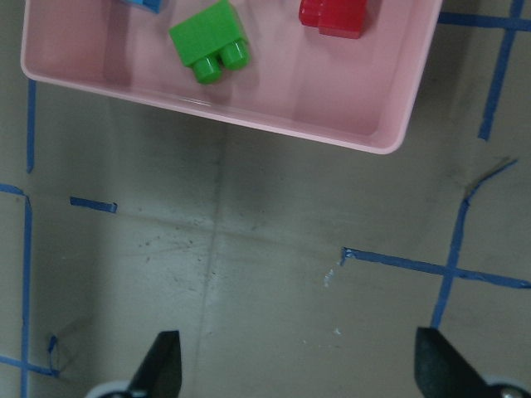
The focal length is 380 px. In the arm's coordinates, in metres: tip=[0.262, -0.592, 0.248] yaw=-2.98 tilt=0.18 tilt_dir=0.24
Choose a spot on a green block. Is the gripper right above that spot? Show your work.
Green block: pixel (211, 37)
Going straight down, the gripper lands at: (322, 227)
Offset right in the picture: about -0.102 m
Offset up in the picture: about 0.190 m
Picture right, in the arm's axes = (cos(yaw), sin(yaw)) = (cos(-2.98), sin(-2.98)) = (-0.987, -0.161)
Picture up, in the arm's axes = (-sin(yaw), cos(yaw)) = (0.161, -0.987)
Move = offset right * picture right + offset up * picture up = -0.102 * (-0.987, -0.161) + 0.190 * (0.161, -0.987) = (0.131, -0.171) m
New position = tip + move = (0.262, -0.592) + (0.131, -0.171) = (0.393, -0.763) m
Distance to move = sqrt(0.131^2 + (-0.171)^2) = 0.215 m
Lined up (within 0.02 m)? 0.215 >= 0.02, so no
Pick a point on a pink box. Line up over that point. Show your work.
Pink box: pixel (314, 86)
Going straight down, the gripper lands at: (322, 227)
Offset right in the picture: about -0.008 m
Offset up in the picture: about 0.145 m
Picture right, in the arm's axes = (cos(yaw), sin(yaw)) = (cos(-2.98), sin(-2.98)) = (-0.987, -0.161)
Picture up, in the arm's axes = (-sin(yaw), cos(yaw)) = (0.161, -0.987)
Move = offset right * picture right + offset up * picture up = -0.008 * (-0.987, -0.161) + 0.145 * (0.161, -0.987) = (0.031, -0.142) m
New position = tip + move = (0.262, -0.592) + (0.031, -0.142) = (0.293, -0.734) m
Distance to move = sqrt(0.031^2 + (-0.142)^2) = 0.145 m
Lined up to begin with (within 0.02 m)? 0.145 >= 0.02, so no
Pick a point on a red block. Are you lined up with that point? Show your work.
Red block: pixel (338, 18)
Going straight down, the gripper lands at: (322, 227)
Offset right in the picture: about 0.015 m
Offset up in the picture: about 0.200 m
Picture right, in the arm's axes = (cos(yaw), sin(yaw)) = (cos(-2.98), sin(-2.98)) = (-0.987, -0.161)
Picture up, in the arm's axes = (-sin(yaw), cos(yaw)) = (0.161, -0.987)
Move = offset right * picture right + offset up * picture up = 0.015 * (-0.987, -0.161) + 0.200 * (0.161, -0.987) = (0.017, -0.200) m
New position = tip + move = (0.262, -0.592) + (0.017, -0.200) = (0.279, -0.792) m
Distance to move = sqrt(0.017^2 + (-0.200)^2) = 0.201 m
Lined up (within 0.02 m)? 0.201 >= 0.02, so no
